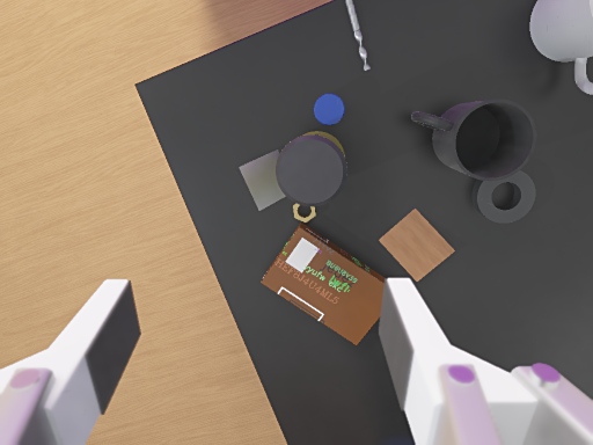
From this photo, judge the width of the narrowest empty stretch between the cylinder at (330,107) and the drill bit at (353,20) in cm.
4.0
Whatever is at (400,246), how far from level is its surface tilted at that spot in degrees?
11
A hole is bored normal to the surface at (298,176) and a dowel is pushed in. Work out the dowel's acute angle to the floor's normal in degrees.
0
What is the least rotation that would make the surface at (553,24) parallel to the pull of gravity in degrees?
0
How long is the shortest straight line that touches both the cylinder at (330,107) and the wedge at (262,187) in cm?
5.9
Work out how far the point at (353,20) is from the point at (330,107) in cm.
9.7
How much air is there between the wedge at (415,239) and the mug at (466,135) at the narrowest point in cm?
6.0
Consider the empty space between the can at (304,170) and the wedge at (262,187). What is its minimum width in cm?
0.7
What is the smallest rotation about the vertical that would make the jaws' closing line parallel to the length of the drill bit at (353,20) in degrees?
72
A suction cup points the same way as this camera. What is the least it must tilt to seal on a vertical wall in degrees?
75
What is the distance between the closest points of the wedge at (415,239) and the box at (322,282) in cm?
2.4
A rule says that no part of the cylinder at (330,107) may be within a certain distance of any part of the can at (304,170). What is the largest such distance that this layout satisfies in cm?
0.9
